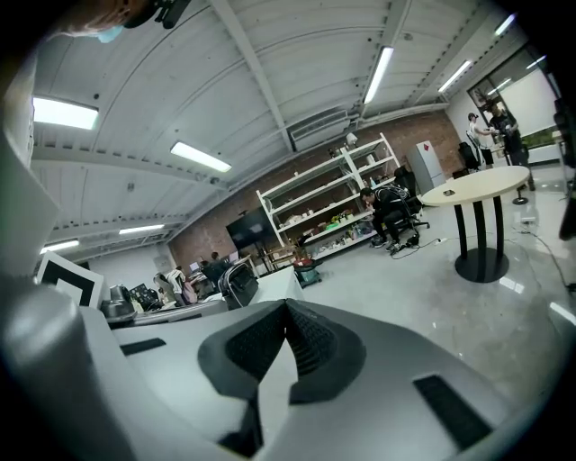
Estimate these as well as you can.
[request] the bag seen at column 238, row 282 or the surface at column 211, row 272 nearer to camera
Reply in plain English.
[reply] The bag seen at column 238, row 282 is closest.
